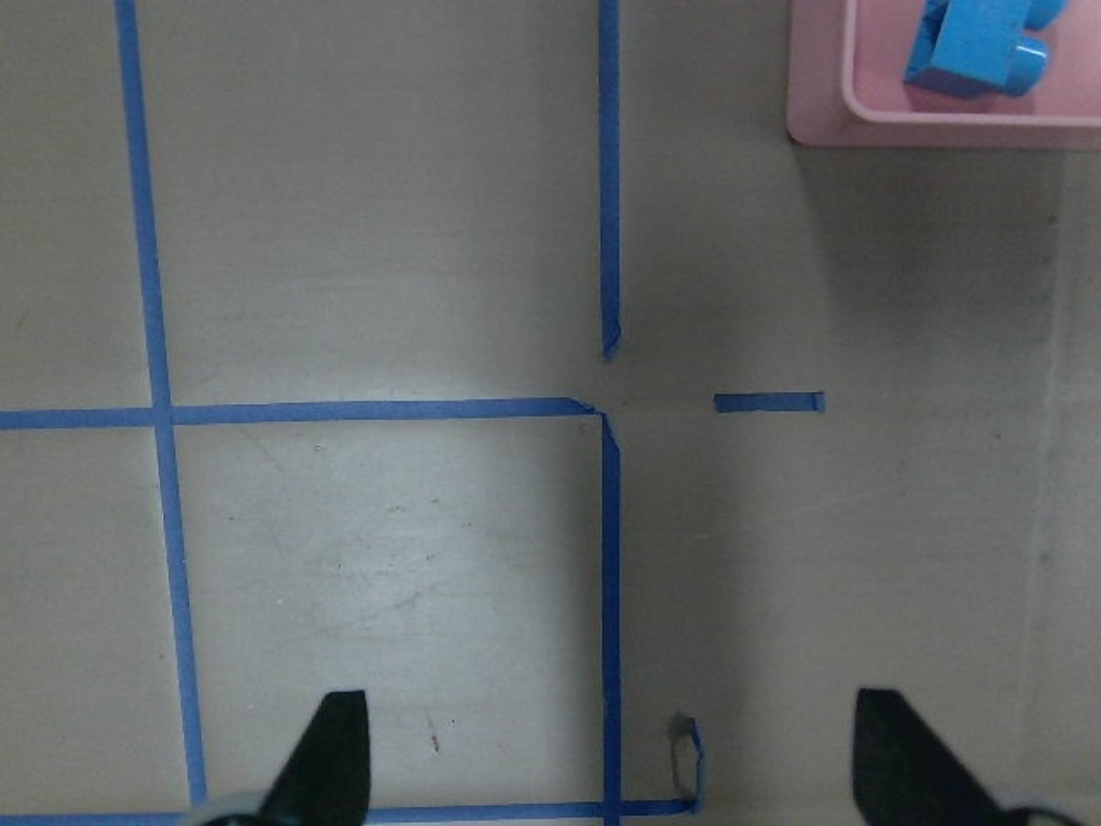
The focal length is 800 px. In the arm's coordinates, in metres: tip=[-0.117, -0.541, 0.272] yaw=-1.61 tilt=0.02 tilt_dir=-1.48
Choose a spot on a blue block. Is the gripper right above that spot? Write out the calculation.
Blue block: at (979, 40)
Spot straight below the gripper: (569, 465)
Error right in the image ≈ 0.196 m
Error up in the image ≈ 0.207 m
Image right, in the arm's axes = (cos(yaw), sin(yaw)) = (cos(-1.61), sin(-1.61)) = (-0.039, -0.999)
Image up, in the arm's axes = (-sin(yaw), cos(yaw)) = (0.999, -0.039)
Move = error right * image right + error up * image up = 0.196 * (-0.039, -0.999) + 0.207 * (0.999, -0.039) = (0.199, -0.204) m
Goal = tip + move = (-0.117, -0.541) + (0.199, -0.204) = (0.082, -0.745) m
Length of the move = sqrt(0.199^2 + (-0.204)^2) = 0.285 m
Lined up (within 0.02 m)? 0.285 >= 0.02, so no
